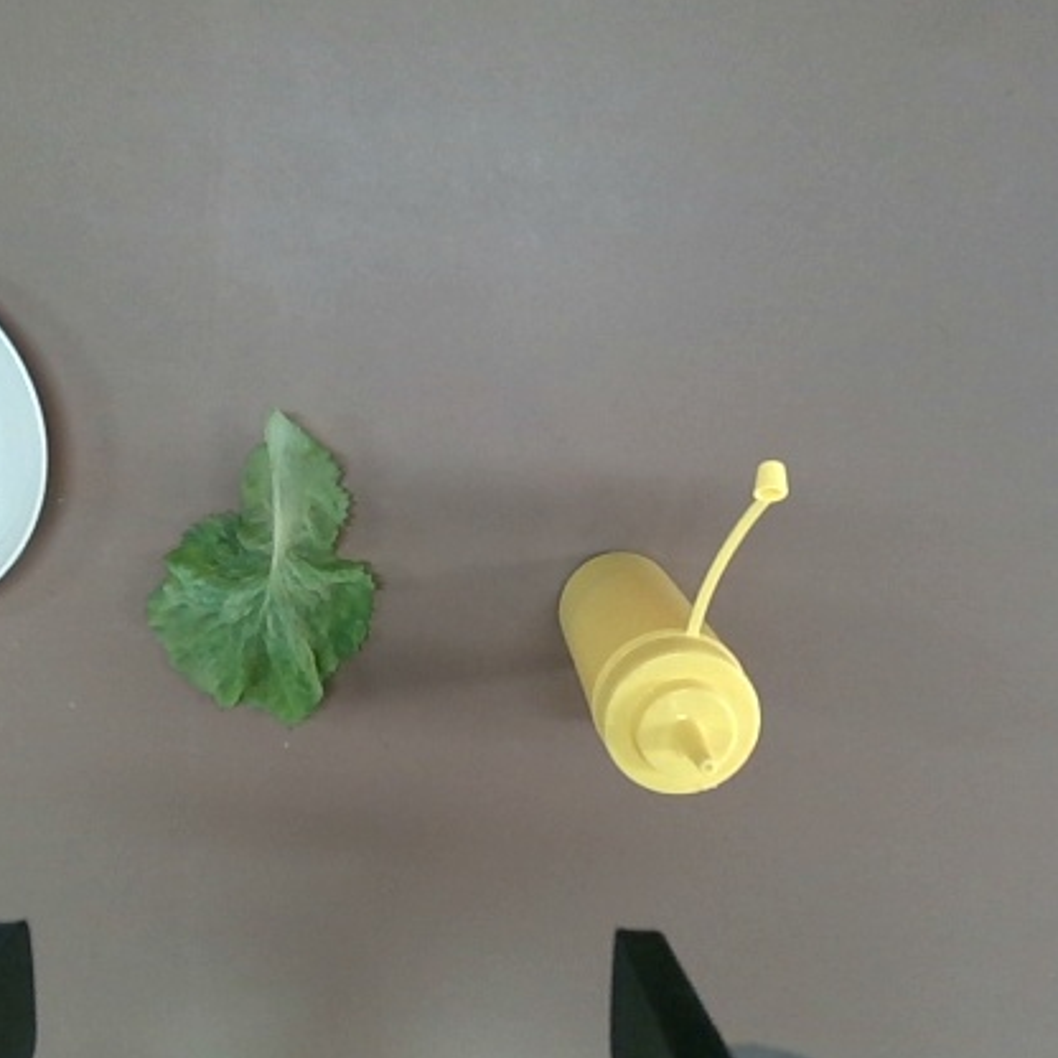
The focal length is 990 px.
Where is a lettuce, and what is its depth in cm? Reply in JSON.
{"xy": [258, 614], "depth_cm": 53.4}
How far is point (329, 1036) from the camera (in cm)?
62.9
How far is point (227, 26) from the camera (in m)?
0.474
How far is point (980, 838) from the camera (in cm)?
56.7
